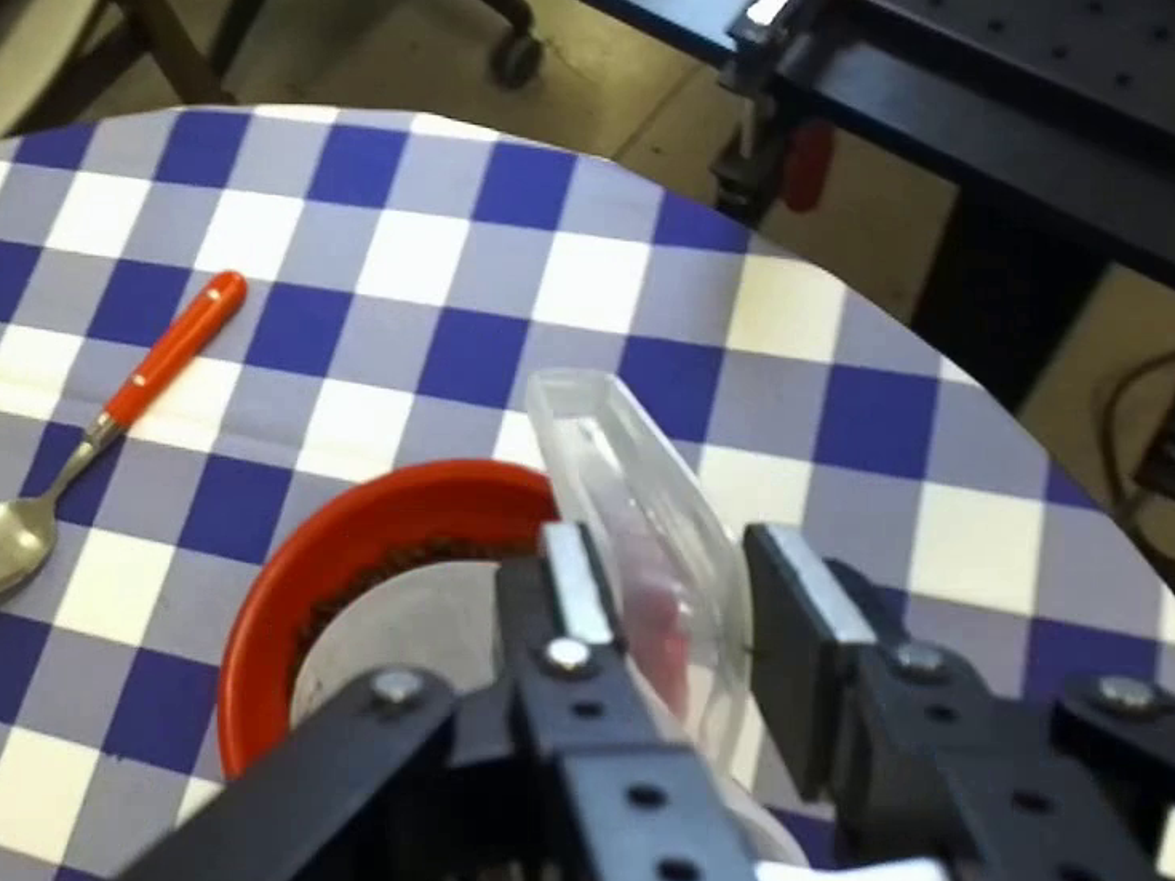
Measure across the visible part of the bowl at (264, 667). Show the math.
Physical size ≈ 13.2 cm
Opposite edges: (219, 688), (512, 463)
Size in pixels = sqrt((512 - 219)^2 + (688 - 463)^2) = 369 px
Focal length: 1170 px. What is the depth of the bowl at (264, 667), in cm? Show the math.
Depth = focal length * physical size / size in pixels = 1170 * 13.2 / 369 = 41.9 cm
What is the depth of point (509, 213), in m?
0.53
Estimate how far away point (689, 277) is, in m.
0.50
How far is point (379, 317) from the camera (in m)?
0.53
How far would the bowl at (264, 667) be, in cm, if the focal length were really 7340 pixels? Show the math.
Depth = focal length * physical size / size in pixels = 7340 * 13.2 / 369 = 262.6 cm
